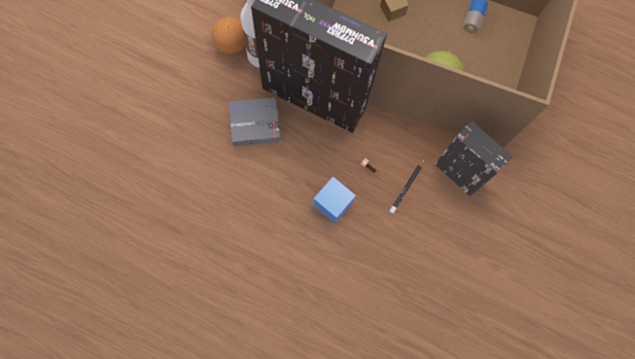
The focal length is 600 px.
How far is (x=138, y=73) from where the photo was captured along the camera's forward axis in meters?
1.123

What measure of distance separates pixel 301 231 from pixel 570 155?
0.522m

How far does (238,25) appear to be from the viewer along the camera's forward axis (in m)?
1.092

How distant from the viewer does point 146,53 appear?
3.720 feet

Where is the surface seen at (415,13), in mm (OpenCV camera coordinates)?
(194, -328, 1172)

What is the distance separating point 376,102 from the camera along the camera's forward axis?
1111 mm

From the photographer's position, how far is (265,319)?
101.5cm

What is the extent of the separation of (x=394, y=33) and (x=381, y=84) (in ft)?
0.584

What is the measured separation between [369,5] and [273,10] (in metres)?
0.382

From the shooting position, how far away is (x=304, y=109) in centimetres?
111.2

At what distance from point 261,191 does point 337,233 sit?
0.514 ft

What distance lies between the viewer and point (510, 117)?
3.200 ft

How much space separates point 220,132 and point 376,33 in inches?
15.23

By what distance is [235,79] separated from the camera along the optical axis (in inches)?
44.34

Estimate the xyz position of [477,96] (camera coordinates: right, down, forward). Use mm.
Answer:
(257, -132, 950)

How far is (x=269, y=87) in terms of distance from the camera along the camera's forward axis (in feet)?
3.589

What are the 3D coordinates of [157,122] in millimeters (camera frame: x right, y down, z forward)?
(-293, -105, 1099)
